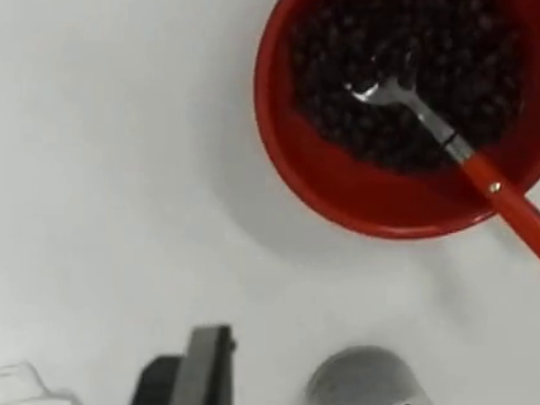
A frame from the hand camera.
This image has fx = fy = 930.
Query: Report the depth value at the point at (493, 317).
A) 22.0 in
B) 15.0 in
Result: A
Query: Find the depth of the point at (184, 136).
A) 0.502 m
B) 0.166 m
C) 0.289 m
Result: A
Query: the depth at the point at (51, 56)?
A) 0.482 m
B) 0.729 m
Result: A
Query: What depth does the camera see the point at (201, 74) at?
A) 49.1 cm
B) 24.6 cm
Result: A
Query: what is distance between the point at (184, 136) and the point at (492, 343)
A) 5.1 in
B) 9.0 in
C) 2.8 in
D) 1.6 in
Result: B
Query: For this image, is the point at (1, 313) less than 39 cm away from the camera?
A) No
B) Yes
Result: A
